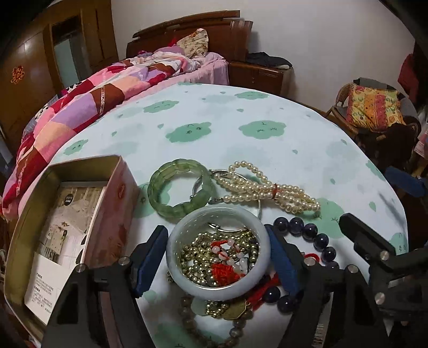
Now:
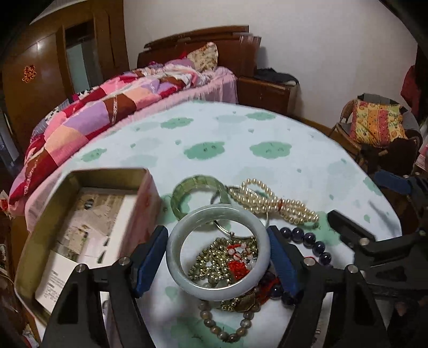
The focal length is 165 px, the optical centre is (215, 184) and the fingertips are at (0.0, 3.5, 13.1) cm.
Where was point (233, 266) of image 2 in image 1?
[218, 267]
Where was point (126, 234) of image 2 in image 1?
[95, 230]
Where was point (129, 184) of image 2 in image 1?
[106, 174]
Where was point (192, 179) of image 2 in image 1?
[172, 164]
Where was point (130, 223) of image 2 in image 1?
[98, 217]
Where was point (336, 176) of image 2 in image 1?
[336, 158]
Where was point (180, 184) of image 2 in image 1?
[158, 170]
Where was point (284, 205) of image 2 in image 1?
[279, 192]
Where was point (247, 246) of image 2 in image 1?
[235, 242]
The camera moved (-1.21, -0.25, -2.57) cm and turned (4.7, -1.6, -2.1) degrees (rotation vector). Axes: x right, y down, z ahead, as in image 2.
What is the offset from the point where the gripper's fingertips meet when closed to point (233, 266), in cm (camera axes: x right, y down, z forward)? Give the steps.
In image 1: (218, 267)
Lens distortion: small
With the camera's turn undone = (218, 267) rotated by (-4.7, 1.6, 2.1) degrees = (219, 285)
Parallax in y = 285 - 266 = 19 px
Pixels from centre = 285 - 184 = 101 px
Depth = (focal length * move down - pixels from centre * move ahead) / parallax = (165 * (-0.25) - 101 * (-2.57)) / 19 = (-41.25 - (-259.57)) / 19 = 218.32 / 19 = 11.5 cm
Right of the camera: about 1.3 cm
Down from the camera: about 6.2 cm
Offset = (right, down, depth) - fingertips = (1.3, 6.2, 11.5) - (0.0, 3.5, 13.1) = (1.3, 2.7, -1.6) cm
Would closing now pinch that exact spot? no
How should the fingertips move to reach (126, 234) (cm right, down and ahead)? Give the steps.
In image 1: (95, 230)
Lens distortion: too large to triangulate
Estimated depth: about 11.2 cm
Right of the camera: about -7.0 cm
Down from the camera: about 3.9 cm
Offset = (right, down, depth) - fingertips = (-7.0, 3.9, 11.2) - (0.0, 3.5, 13.1) = (-7.0, 0.4, -1.9) cm
Would closing now pinch that exact spot? no
